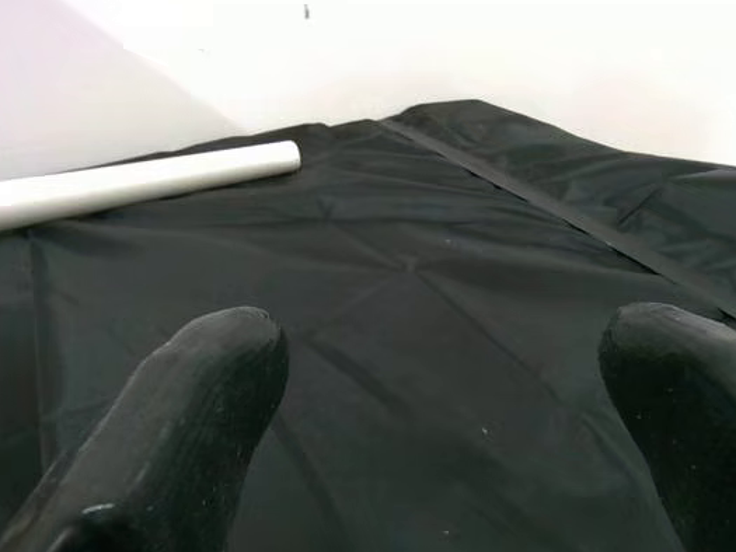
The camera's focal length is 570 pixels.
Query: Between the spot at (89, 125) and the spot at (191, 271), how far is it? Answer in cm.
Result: Approx. 19.8 centimeters
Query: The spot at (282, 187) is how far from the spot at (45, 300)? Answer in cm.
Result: Approx. 18.2 centimeters
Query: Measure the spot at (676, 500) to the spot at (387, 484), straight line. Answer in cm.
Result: Approx. 14.1 centimeters
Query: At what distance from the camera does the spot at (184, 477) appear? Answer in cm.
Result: Approx. 6.2 centimeters
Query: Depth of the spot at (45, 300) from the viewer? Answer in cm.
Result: Approx. 33.0 centimeters
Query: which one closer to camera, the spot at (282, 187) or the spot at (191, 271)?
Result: The spot at (191, 271)
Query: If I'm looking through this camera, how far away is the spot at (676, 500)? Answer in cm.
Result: Approx. 7.7 centimeters
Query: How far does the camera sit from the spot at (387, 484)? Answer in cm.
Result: Approx. 20.6 centimeters
